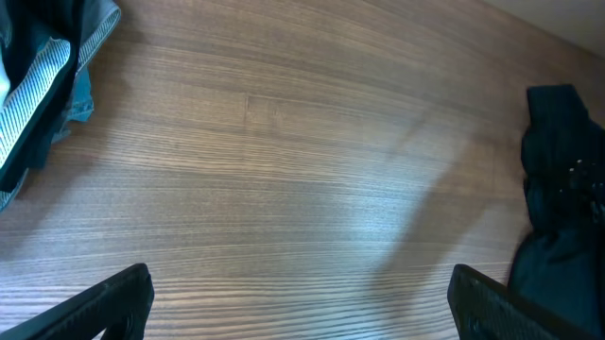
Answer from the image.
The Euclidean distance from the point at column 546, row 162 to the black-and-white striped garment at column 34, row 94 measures 78.8 centimetres.
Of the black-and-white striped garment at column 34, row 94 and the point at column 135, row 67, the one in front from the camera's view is the black-and-white striped garment at column 34, row 94.
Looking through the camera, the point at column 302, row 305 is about 39.1 centimetres away.
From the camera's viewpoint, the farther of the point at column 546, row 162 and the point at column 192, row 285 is the point at column 546, row 162.
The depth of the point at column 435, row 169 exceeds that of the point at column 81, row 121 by 19.8 centimetres.
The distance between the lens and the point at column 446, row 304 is 49.4 centimetres.
